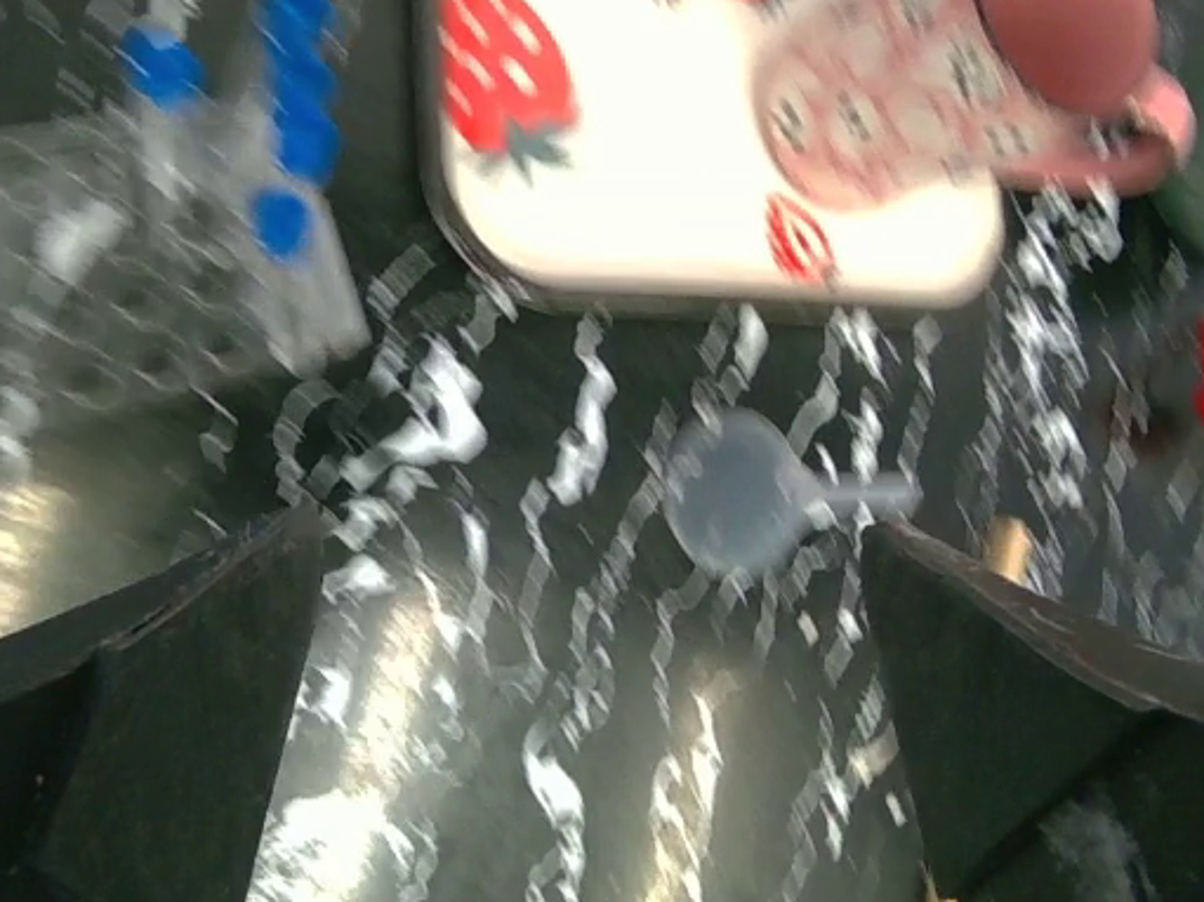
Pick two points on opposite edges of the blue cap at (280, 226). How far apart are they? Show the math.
Actual size ≈ 1.8 cm
Endpoints: (280, 189), (280, 260)
Apparent size = 260 − 189 = 71 px
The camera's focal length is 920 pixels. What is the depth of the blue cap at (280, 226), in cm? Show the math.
Depth = focal length × actual size / apparent size = 920 × 1.8 / 71 = 23.3 cm
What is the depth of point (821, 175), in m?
0.37
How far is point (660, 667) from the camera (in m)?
0.35
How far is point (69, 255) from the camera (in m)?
0.28
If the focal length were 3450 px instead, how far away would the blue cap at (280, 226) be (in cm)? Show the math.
Depth = focal length × actual size / apparent size = 3450 × 1.8 / 71 = 87.5 cm
